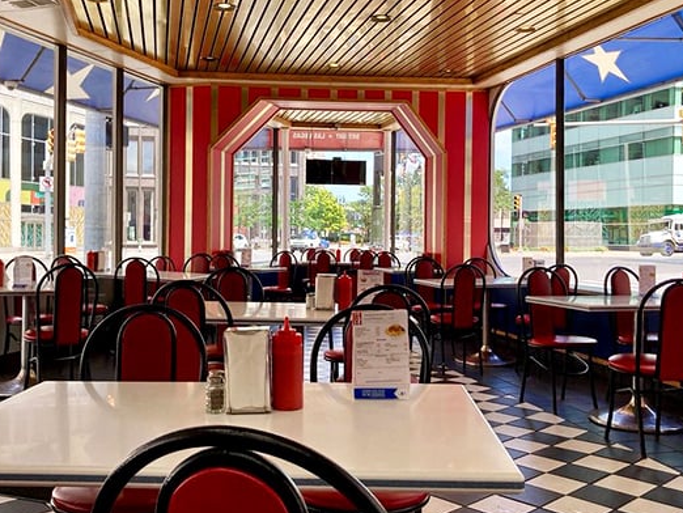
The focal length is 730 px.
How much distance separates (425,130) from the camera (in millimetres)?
9479

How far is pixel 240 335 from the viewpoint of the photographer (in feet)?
6.49

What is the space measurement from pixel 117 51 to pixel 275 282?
4.37 m

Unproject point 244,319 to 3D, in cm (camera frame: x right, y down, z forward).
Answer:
(-58, 38, 435)

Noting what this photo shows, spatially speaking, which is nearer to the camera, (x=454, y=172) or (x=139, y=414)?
(x=139, y=414)

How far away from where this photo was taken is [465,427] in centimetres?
194

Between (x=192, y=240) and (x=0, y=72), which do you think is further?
(x=192, y=240)

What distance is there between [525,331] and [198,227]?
4.62 metres

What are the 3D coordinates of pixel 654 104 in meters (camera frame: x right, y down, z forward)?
(2.92, -1.42, 6.93)

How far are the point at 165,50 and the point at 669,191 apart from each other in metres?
5.33

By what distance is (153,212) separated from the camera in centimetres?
930

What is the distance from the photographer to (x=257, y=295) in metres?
9.78

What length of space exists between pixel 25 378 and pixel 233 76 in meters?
4.94

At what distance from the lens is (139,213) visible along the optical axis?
8.96 meters

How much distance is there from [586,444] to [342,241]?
8.71 meters

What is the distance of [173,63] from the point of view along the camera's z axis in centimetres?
868

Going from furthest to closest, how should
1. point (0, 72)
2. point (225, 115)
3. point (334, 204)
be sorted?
point (334, 204) > point (225, 115) > point (0, 72)

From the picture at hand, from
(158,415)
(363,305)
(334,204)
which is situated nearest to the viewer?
(158,415)

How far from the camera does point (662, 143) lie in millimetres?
6747

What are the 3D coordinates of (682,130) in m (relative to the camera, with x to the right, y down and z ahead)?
(2.87, -1.06, 6.27)

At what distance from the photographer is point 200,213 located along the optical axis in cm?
931

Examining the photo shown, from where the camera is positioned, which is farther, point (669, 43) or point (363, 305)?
point (669, 43)

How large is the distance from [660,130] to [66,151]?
5.77 metres
